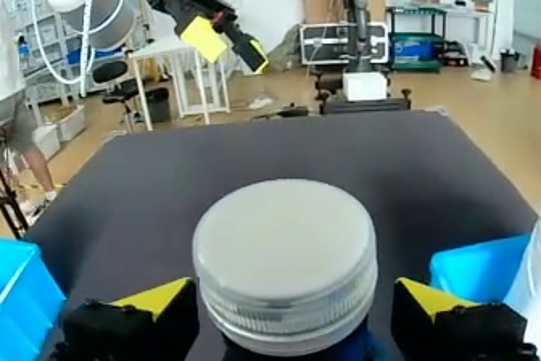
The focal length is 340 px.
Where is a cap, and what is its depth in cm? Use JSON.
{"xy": [272, 298], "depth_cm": 6.4}
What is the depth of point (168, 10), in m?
0.282
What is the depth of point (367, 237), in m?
0.076
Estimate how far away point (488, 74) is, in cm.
338.0
